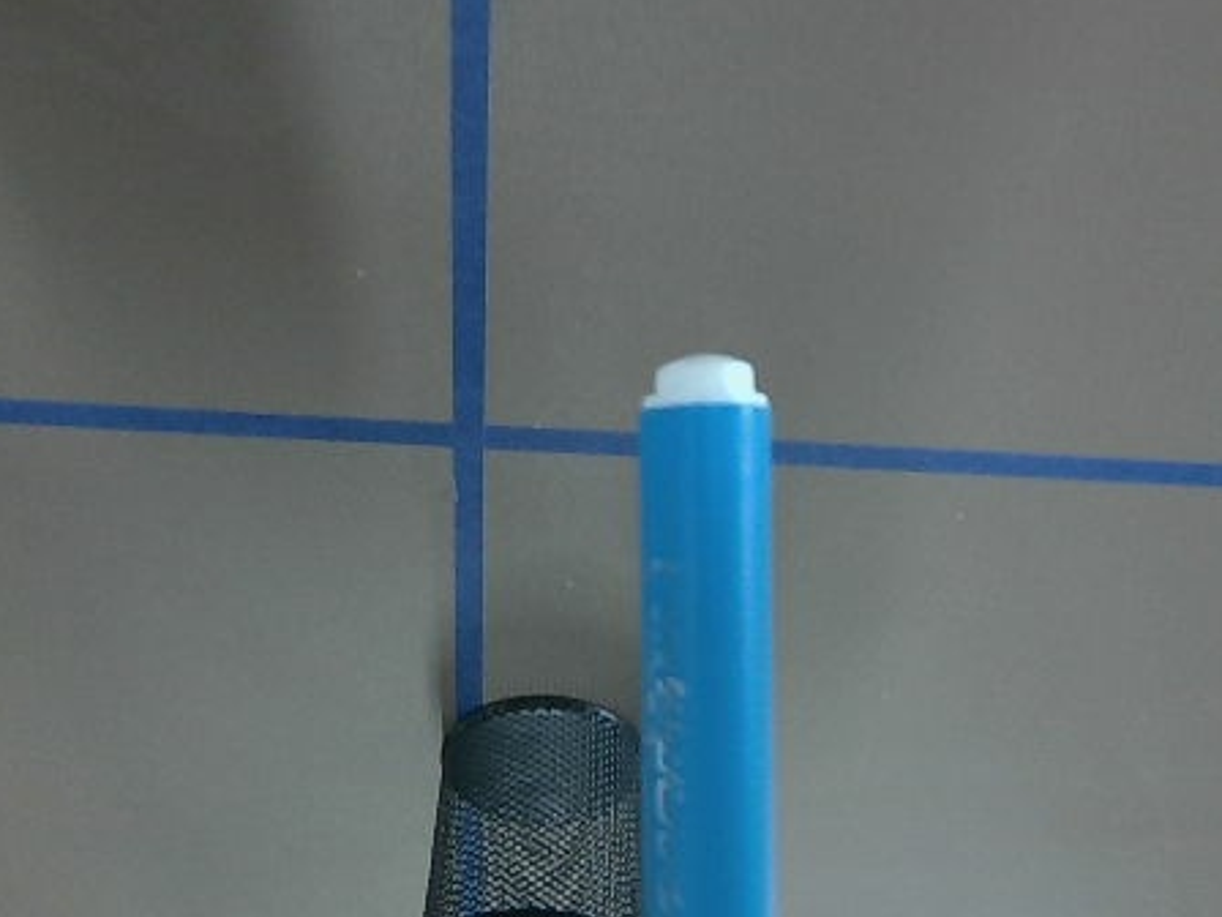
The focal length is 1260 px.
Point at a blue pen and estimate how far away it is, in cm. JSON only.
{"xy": [710, 418], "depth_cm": 12.7}
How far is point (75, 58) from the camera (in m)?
0.333
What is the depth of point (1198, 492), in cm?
42.4
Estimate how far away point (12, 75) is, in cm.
33.6
